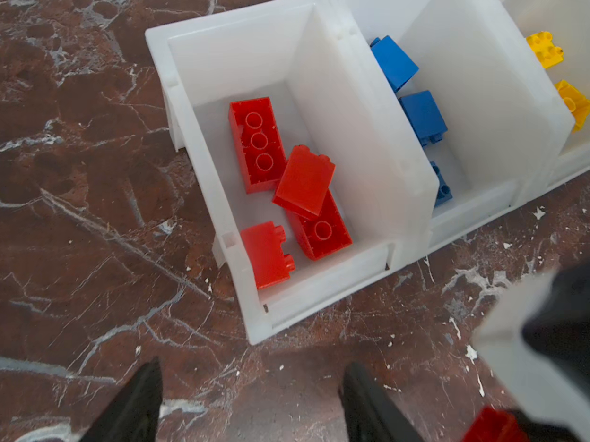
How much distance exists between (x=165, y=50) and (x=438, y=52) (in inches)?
9.00

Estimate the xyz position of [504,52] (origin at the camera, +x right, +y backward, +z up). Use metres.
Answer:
(0.146, -0.242, 0.113)

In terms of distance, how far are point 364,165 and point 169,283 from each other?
154mm

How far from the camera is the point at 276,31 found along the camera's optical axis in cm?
21.0

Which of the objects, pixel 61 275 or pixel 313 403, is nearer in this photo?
pixel 61 275

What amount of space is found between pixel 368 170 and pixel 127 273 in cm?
17.8

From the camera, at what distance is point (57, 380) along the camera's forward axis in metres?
0.189

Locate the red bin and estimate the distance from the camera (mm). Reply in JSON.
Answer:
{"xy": [320, 294], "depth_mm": 210}

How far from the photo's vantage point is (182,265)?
224mm

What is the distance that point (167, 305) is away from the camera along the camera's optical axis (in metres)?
0.217

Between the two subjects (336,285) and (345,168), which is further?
(345,168)

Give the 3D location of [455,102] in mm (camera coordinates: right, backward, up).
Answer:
(134, -287, 95)

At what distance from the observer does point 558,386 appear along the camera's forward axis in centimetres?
9.2

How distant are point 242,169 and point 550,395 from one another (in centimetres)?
19.2

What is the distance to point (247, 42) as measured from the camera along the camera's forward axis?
20.5 centimetres

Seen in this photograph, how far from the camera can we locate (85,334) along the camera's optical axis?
0.198 m

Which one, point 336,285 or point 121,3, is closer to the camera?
point 336,285

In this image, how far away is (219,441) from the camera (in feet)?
0.692
